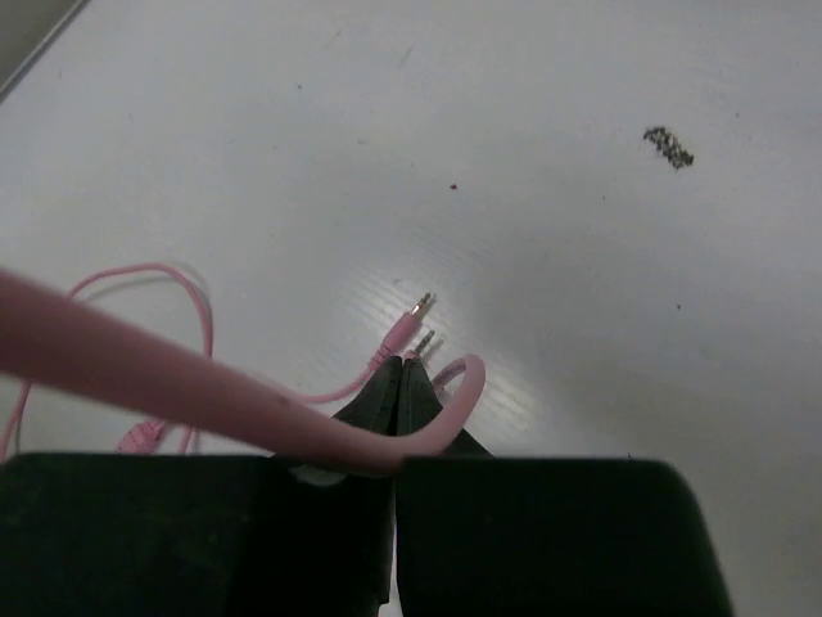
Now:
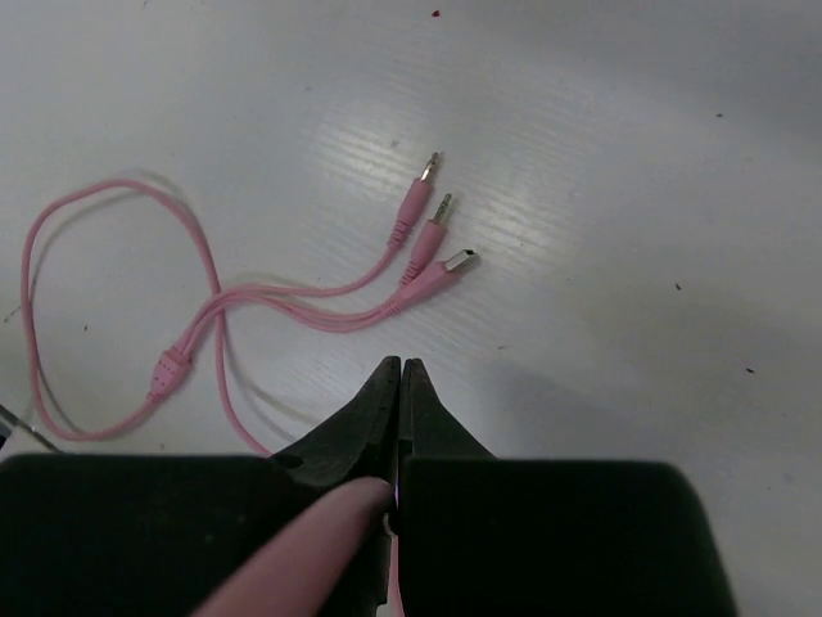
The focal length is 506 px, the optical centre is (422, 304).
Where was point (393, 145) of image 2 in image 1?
[395, 282]
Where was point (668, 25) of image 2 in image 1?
[640, 228]
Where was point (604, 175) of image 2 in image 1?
[571, 340]
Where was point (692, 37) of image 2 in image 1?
[659, 241]
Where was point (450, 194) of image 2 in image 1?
[433, 331]
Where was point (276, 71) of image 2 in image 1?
[316, 207]
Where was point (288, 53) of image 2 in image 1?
[330, 195]
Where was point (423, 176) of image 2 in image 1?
[413, 311]
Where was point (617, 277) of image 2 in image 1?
[571, 436]
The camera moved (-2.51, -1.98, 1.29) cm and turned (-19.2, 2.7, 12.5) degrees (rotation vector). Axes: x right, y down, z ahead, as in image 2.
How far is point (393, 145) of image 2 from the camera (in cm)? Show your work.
Match in image 1: (395, 282)
Lens distortion: small
With the camera's turn undone = (395, 282) rotated by (19.2, -2.7, -12.5) degrees = (344, 114)
Shift in x = 344 − 393 = -49 px
Pixels from centre = 344 − 422 = -78 px
Depth = (focal length × move right − pixels from centre × move ahead) / shift = (506 × (-2.51) − (-78) × 1.29) / (-49) = (-1270.06 − (-100.62)) / (-49) = -1169.44 / (-49) = 23.9 cm
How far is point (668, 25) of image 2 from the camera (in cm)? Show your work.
Match in image 1: (640, 228)
Lens distortion: small
With the camera's turn undone = (640, 228) rotated by (19.2, -2.7, -12.5) degrees = (595, -8)
Shift in x = 595 − 668 = -73 px
Pixels from centre = 595 − 422 = 173 px
Depth = (focal length × move right − pixels from centre × move ahead) / shift = (506 × (-2.51) − 173 × 1.29) / (-73) = (-1270.06 − 223.17) / (-73) = -1493.23 / (-73) = 20.5 cm
